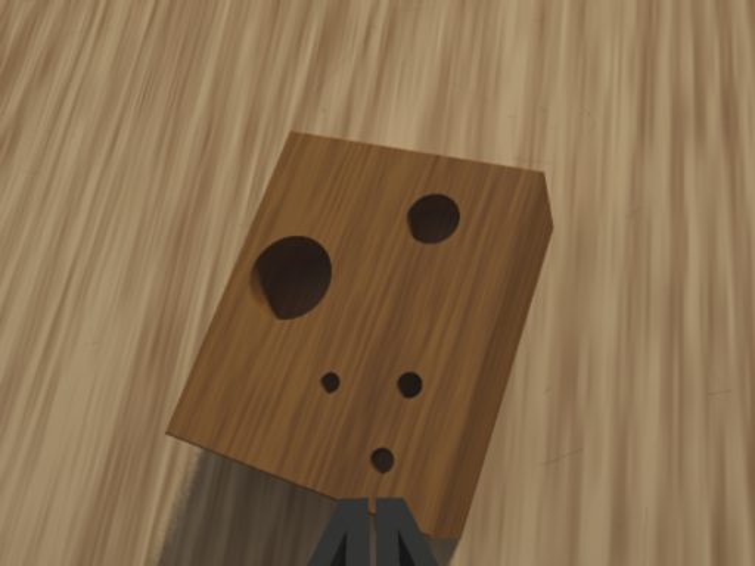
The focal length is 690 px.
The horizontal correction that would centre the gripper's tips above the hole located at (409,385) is 0.030 meters.
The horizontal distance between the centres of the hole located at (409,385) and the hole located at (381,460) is 0.018 meters.
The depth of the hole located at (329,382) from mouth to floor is 0.006 meters.
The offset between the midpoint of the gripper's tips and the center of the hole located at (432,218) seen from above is 0.072 meters.
